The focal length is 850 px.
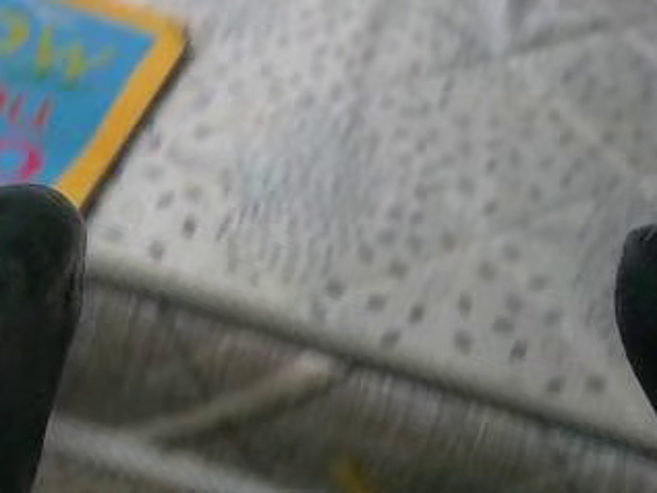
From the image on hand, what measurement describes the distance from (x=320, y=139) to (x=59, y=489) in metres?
0.193

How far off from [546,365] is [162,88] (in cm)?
20.6

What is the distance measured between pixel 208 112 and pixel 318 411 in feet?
0.483

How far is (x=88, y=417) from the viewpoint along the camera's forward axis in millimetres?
326

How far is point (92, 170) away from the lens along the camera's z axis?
0.325 metres

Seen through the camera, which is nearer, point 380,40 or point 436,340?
point 436,340

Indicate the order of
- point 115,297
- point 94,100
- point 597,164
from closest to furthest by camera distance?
1. point 115,297
2. point 94,100
3. point 597,164

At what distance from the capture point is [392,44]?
0.440 m

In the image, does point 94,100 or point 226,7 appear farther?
point 226,7

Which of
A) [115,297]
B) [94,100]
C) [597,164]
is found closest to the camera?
[115,297]

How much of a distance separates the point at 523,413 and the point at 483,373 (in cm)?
2.0

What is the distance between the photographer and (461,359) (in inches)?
12.69

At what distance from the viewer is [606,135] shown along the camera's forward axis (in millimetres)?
430

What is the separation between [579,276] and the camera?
0.363m

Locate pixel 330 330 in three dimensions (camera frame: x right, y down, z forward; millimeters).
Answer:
(1, 31, 316)

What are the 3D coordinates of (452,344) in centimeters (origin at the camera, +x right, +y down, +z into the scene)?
(4.8, 3.8, 32.6)

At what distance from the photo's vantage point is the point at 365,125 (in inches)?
15.53

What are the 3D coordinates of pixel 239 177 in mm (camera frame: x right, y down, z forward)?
(-38, -30, 356)

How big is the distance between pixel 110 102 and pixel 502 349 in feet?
0.632

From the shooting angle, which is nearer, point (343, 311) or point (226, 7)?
point (343, 311)

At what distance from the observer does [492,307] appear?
34.2 centimetres

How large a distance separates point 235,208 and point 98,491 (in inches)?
5.35

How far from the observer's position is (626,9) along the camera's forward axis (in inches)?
20.49
